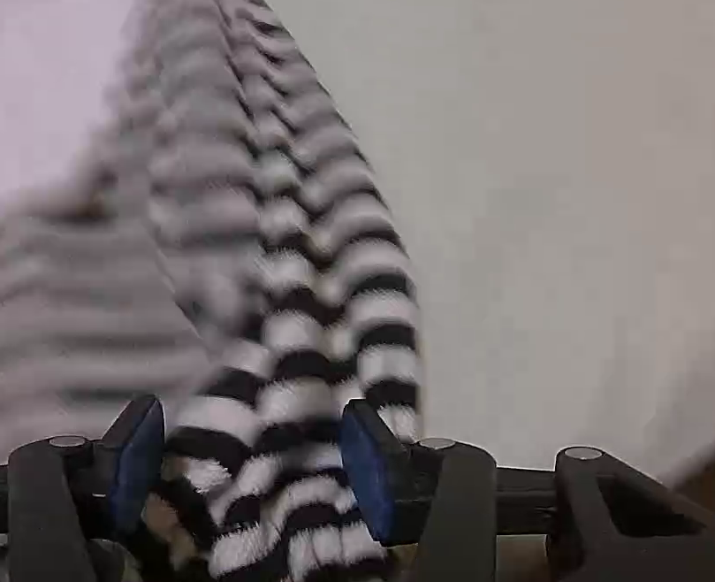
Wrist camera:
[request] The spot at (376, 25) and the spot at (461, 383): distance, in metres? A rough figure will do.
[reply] They're about 0.17 metres apart.
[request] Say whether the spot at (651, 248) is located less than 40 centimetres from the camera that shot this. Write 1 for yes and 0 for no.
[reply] 1
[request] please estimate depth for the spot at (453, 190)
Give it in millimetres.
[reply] The spot at (453, 190) sits about 253 millimetres away.
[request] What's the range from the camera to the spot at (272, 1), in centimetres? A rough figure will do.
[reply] 29 centimetres or so.
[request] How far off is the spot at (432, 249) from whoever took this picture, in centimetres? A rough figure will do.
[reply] I'd say 24 centimetres.
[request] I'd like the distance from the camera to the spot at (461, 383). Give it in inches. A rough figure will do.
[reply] The camera is 9 inches from the spot at (461, 383).
